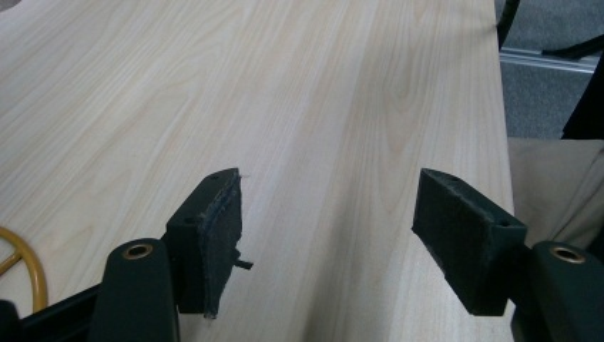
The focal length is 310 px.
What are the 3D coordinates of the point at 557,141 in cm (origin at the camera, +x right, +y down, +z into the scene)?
(26.2, -3.0, 31.5)

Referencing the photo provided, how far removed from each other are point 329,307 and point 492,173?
5.03 inches

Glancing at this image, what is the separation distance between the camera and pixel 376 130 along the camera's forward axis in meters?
0.212

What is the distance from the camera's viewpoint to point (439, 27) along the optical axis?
0.271 metres

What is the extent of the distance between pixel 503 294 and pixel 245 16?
0.304 meters

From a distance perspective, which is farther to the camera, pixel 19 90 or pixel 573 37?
pixel 573 37

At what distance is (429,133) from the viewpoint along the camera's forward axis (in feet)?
0.683

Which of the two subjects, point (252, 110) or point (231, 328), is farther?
point (252, 110)

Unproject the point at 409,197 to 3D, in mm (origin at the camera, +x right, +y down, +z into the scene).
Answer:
(63, 15, 183)

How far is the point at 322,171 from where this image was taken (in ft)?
0.643

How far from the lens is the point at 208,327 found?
151 millimetres

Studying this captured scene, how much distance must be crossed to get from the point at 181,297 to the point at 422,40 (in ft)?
0.887

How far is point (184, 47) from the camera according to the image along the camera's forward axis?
0.902 ft

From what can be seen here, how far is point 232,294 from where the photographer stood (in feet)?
0.520

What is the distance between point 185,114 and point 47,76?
14.2cm

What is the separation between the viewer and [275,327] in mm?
149

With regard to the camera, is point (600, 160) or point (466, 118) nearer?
point (466, 118)
